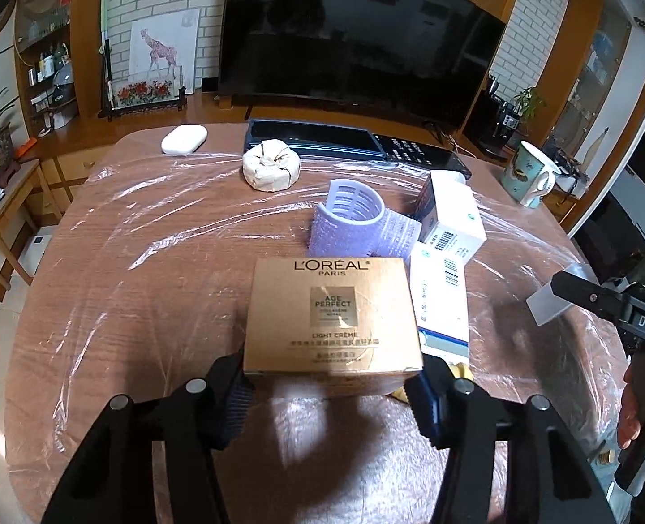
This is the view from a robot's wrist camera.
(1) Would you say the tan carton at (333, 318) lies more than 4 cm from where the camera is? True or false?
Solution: True
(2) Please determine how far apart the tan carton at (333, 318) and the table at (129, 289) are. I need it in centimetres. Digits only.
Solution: 15.6
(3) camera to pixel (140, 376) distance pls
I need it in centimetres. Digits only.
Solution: 12.6
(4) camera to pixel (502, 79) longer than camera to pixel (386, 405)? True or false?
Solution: True
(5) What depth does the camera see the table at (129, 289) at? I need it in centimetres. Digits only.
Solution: 15.8
